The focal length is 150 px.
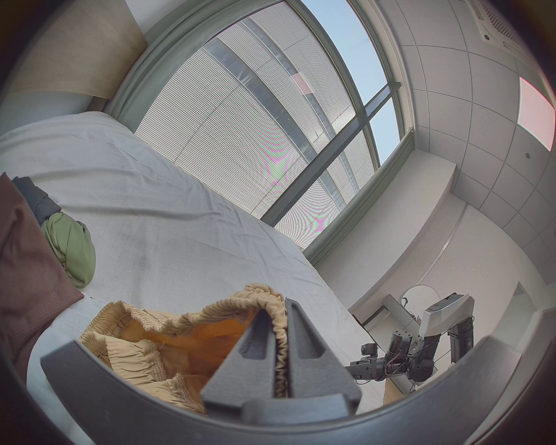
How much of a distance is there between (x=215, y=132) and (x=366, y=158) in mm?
1836

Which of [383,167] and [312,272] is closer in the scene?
[312,272]

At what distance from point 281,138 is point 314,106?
0.460 m

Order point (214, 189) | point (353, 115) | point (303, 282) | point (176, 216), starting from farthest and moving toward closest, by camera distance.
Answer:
point (353, 115) > point (214, 189) > point (303, 282) > point (176, 216)

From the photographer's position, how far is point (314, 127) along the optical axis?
4.197 feet

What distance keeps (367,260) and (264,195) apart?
155.5 cm

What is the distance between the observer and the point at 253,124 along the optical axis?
40.79 inches

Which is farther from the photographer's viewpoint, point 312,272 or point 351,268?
point 351,268

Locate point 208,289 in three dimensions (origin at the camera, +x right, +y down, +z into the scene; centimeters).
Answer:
(-16.8, 16.2, 32.8)

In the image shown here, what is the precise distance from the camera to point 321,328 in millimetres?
534

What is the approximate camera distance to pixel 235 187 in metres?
1.254

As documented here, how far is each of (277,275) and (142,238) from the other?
557 mm

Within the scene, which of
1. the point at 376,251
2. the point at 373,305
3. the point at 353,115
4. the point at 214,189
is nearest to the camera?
the point at 214,189

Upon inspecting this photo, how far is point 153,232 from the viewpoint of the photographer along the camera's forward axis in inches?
12.48

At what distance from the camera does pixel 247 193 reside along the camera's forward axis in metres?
1.345

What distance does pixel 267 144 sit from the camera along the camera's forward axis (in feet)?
3.858

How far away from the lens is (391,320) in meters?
1.706

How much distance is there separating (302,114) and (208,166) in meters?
0.929

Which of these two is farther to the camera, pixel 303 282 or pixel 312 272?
pixel 312 272

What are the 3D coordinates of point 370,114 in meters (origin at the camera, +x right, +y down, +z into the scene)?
(1.048, -1.232, 1.293)

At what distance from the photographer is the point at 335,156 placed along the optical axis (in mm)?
1402

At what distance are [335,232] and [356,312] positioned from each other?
4.912ft

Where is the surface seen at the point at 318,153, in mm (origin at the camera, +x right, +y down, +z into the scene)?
(433, -726, 1467)
